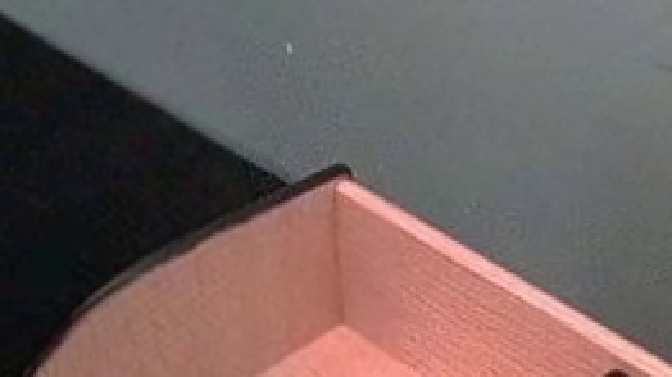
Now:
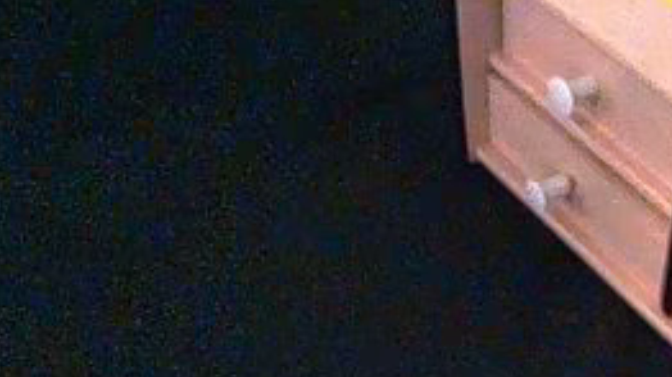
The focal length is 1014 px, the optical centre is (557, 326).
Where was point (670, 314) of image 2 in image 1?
out of view
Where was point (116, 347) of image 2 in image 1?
out of view
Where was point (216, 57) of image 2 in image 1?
out of view
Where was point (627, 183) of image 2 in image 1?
out of view
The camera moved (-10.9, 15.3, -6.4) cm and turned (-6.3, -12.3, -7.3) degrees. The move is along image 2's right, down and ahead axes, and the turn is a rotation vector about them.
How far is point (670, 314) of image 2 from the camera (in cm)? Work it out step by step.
Match in image 1: out of view, so can't triangulate
Estimated depth ≈ 32.2 cm
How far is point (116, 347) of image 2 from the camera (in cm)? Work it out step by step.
Match in image 1: out of view, so can't triangulate
Estimated depth ≈ 31.9 cm
